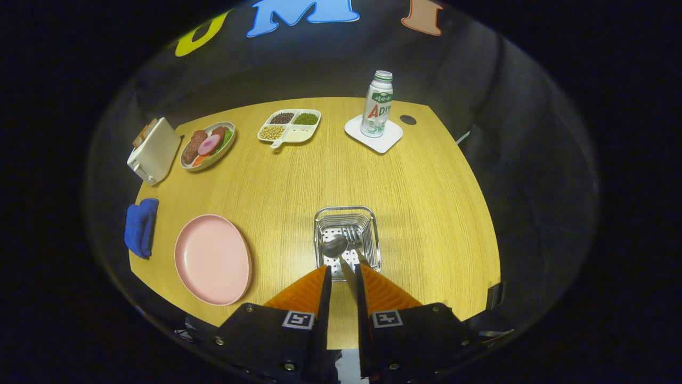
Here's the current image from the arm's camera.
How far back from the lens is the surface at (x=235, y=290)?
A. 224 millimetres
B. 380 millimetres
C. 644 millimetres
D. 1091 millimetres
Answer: A.
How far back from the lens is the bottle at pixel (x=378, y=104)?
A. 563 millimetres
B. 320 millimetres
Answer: B.
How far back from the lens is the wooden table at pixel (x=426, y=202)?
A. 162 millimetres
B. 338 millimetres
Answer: B.
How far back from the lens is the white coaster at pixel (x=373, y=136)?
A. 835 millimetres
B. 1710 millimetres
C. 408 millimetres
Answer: C.
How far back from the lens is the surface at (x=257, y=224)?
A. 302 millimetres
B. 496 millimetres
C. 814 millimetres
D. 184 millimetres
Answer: A.
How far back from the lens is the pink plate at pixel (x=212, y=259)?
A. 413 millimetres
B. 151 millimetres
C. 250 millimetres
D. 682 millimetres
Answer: C.
